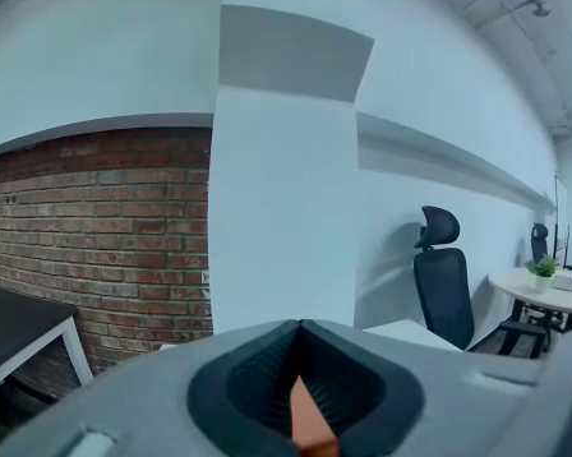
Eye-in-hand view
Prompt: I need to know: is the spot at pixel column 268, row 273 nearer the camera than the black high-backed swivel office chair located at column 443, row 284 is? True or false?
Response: true

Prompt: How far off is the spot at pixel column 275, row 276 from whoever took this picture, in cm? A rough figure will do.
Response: approx. 49 cm

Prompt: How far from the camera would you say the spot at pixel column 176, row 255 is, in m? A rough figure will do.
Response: approx. 0.61 m

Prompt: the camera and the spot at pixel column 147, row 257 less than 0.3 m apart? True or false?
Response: false

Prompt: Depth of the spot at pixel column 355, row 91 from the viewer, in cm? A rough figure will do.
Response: approx. 48 cm

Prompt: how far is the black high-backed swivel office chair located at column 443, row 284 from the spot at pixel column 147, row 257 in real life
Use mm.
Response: approx. 1156 mm

